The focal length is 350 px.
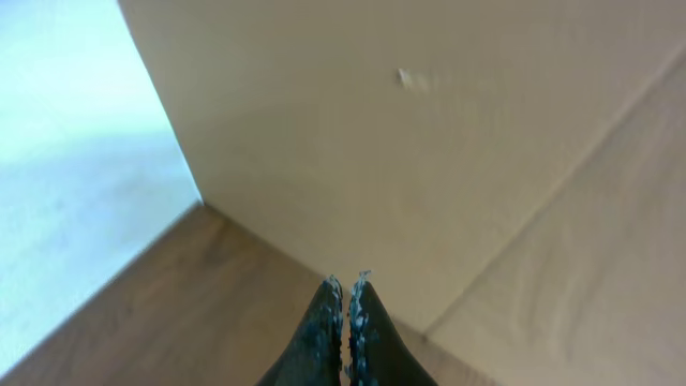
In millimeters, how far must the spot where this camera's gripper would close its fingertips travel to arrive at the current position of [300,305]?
417

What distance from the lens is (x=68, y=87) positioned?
0.332 metres

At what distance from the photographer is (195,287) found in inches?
19.46

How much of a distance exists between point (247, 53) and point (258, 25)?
0.107 feet

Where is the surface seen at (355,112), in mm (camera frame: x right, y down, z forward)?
(12, -61, 267)

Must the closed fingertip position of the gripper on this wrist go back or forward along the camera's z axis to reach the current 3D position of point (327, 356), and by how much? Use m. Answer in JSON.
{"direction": "back", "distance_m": 0.033}

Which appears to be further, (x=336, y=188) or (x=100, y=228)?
(x=100, y=228)

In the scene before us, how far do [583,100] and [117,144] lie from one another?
44.8 cm

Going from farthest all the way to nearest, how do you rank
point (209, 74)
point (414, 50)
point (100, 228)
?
point (100, 228), point (209, 74), point (414, 50)

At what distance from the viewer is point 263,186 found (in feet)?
1.401

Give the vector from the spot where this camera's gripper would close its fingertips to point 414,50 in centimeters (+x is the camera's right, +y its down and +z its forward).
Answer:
(4.5, -11.9, 11.4)

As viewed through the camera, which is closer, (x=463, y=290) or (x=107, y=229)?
(x=463, y=290)

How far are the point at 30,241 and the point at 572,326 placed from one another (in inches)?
21.08

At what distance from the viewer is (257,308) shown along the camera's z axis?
1.582 feet

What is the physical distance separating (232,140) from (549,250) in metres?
0.326

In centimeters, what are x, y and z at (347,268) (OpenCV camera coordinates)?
(1.1, 10.1, 45.4)

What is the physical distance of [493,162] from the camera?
0.757 feet

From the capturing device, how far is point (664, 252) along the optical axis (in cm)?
20.9

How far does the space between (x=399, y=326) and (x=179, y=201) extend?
379 millimetres

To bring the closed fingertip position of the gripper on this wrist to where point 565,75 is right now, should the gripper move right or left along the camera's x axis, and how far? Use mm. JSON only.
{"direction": "right", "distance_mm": 115}

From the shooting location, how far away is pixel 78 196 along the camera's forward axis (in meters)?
0.391

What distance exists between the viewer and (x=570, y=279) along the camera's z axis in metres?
0.262

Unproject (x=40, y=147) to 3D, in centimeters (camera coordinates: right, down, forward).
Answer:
(-28.9, -4.2, 33.3)

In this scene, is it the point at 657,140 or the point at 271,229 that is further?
the point at 271,229

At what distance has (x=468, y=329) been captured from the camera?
1.290 ft

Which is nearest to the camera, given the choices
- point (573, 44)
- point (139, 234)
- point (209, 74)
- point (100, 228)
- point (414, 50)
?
point (573, 44)

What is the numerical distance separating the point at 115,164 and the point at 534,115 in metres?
0.438
